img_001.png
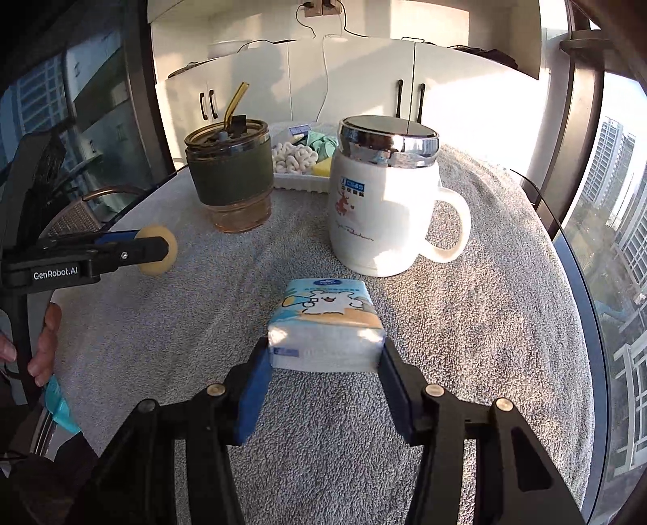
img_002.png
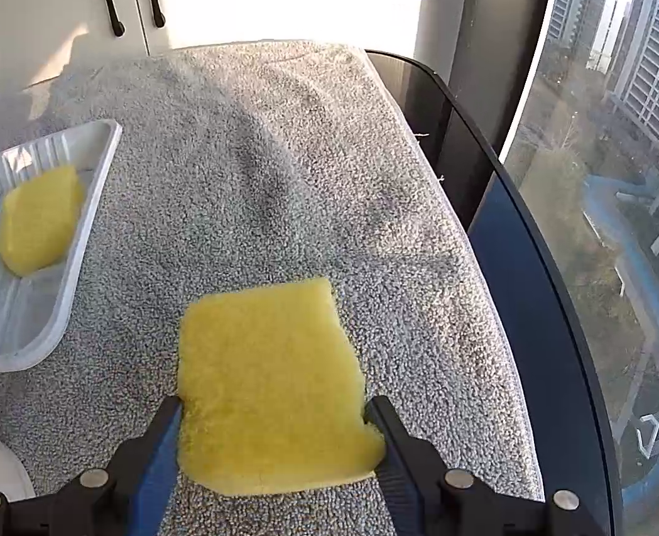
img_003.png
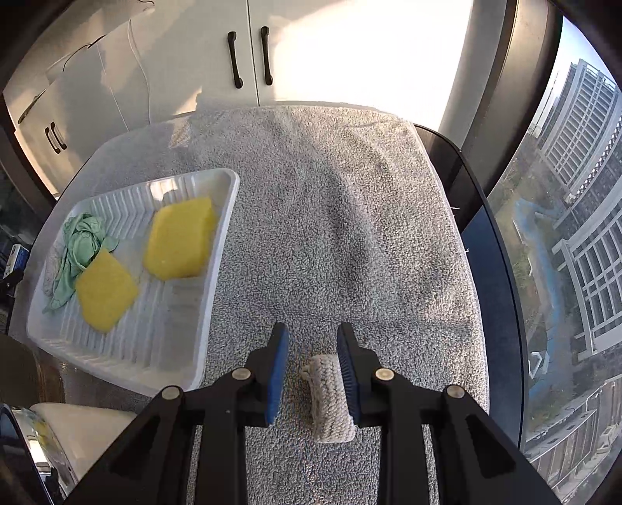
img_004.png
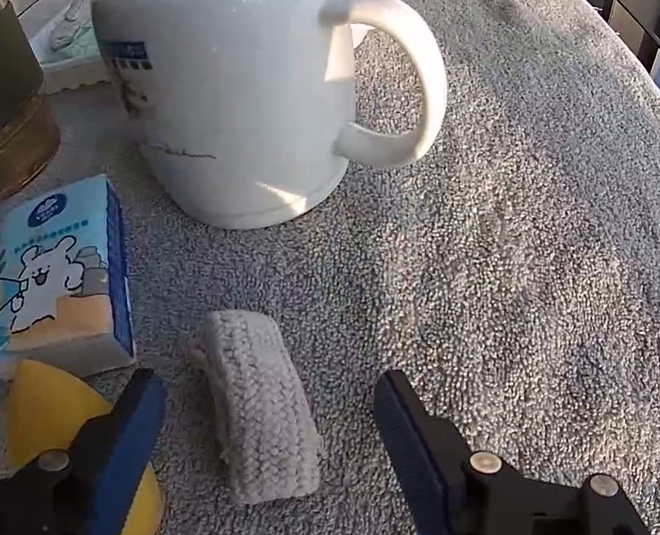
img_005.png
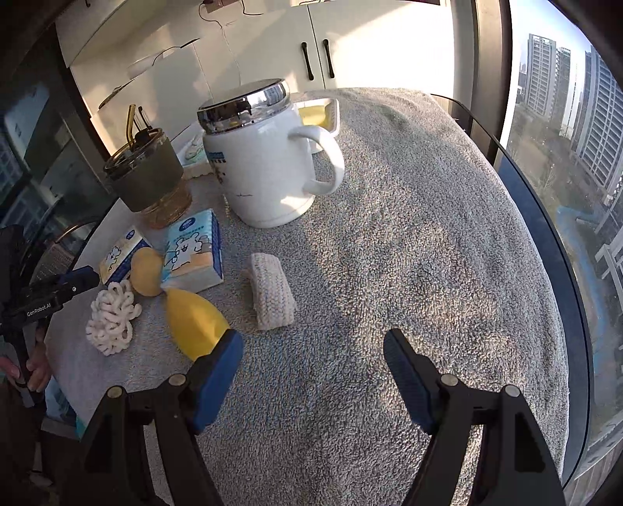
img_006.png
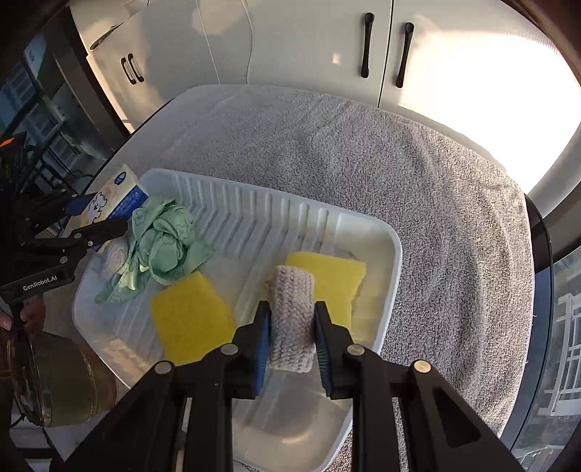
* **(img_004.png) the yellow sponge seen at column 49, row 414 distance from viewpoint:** 8.7 centimetres
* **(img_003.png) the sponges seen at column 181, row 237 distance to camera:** 16.6 centimetres
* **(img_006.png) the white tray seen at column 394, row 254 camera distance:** 14.5 centimetres
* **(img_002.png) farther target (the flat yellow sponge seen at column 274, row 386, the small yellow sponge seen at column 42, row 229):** The small yellow sponge
